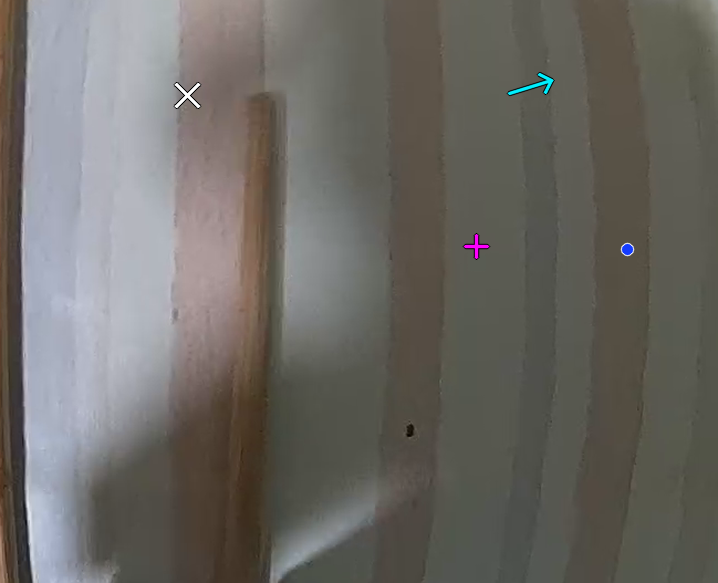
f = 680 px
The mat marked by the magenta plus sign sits 146 millimetres from the camera.
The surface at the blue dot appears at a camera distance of 156 millimetres.
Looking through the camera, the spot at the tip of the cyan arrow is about 153 millimetres away.
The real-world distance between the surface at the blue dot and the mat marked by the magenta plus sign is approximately 41 millimetres.
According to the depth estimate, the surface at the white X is 130 millimetres from the camera.
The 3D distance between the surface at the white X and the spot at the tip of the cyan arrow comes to 83 millimetres.
